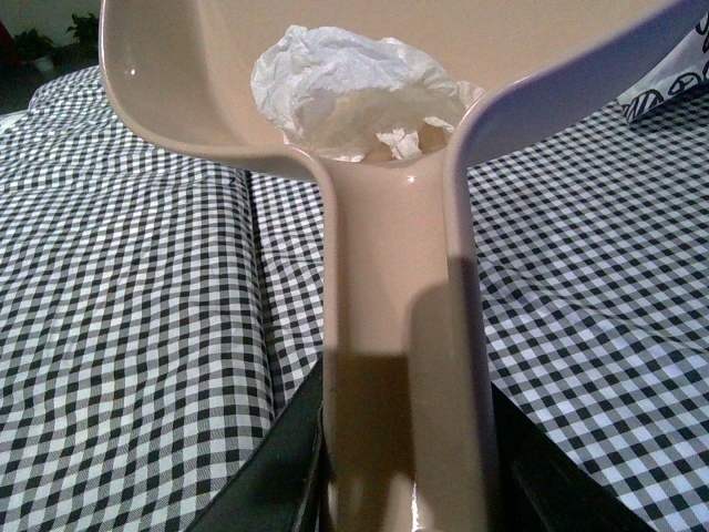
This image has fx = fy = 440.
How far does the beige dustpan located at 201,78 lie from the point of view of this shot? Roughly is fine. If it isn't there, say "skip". ~20 cm
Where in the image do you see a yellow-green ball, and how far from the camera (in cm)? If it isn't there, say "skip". skip
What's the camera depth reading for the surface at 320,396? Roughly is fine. ~8 cm
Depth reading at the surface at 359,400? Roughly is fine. ~8 cm
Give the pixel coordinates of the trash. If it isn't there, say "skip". 349,93
